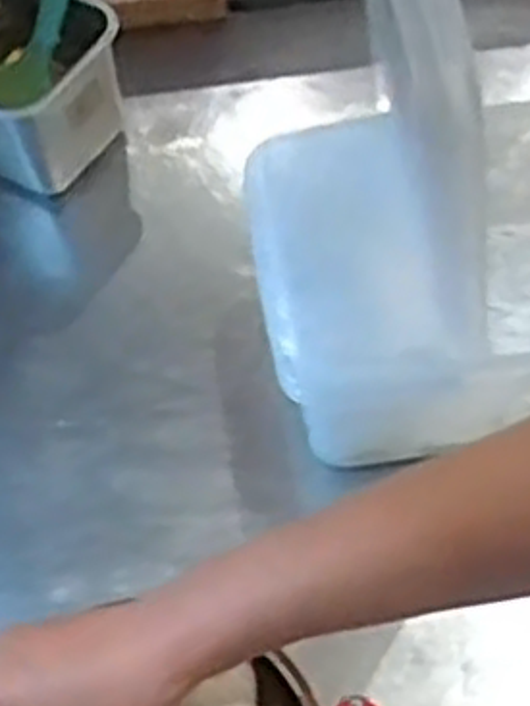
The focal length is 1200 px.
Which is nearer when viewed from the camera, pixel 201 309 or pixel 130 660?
pixel 130 660

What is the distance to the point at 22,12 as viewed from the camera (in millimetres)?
894

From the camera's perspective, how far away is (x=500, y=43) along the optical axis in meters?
0.990

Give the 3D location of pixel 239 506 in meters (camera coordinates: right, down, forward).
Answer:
(-0.016, 0.095, 0.740)

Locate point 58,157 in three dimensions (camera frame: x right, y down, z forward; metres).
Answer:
(-0.139, -0.131, 0.862)

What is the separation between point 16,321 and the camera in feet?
2.765

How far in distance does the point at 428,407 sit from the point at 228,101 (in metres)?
0.347

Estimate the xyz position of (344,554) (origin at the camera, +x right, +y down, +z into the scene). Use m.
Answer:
(0.030, 0.077, 0.456)

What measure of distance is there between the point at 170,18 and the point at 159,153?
136mm

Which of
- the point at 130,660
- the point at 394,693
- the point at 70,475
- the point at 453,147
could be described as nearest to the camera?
the point at 130,660

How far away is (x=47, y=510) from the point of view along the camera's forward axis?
74.6 cm

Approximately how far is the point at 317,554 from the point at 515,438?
0.089m

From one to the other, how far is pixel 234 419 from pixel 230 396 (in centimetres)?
2.0

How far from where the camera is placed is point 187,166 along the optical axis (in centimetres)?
89.7

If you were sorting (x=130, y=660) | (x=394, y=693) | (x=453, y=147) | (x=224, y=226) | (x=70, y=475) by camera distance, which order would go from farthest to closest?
1. (x=224, y=226)
2. (x=70, y=475)
3. (x=394, y=693)
4. (x=453, y=147)
5. (x=130, y=660)

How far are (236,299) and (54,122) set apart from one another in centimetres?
16.6

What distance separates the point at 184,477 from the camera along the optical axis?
0.756 metres

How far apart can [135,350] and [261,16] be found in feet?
1.017

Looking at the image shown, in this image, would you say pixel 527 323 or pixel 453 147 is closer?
pixel 453 147

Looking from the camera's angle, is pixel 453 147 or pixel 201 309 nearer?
pixel 453 147

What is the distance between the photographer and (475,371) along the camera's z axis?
2.128ft

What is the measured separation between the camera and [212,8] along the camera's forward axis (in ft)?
3.200

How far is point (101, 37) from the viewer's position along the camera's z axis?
85.4 centimetres
